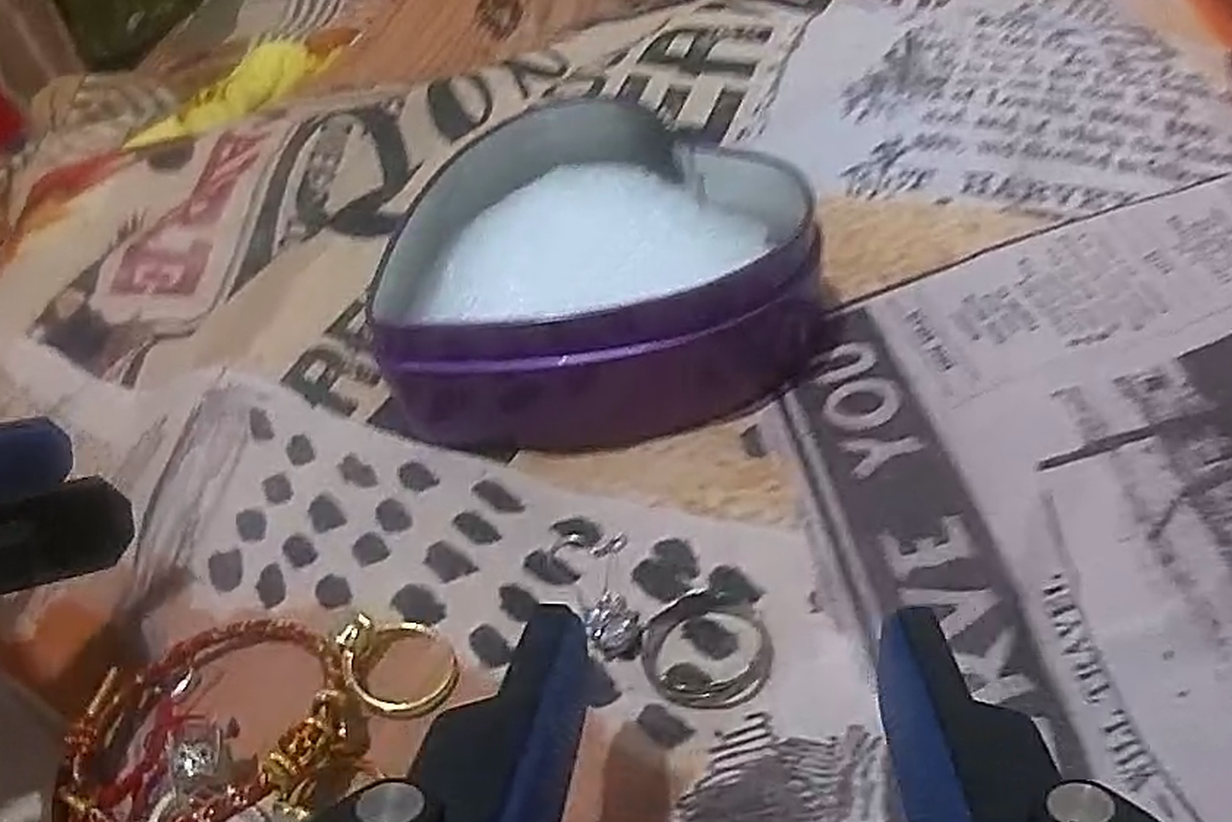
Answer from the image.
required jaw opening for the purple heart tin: 9.8 cm.
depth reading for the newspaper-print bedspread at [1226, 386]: 17.1 cm.
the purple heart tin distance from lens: 18.2 cm.
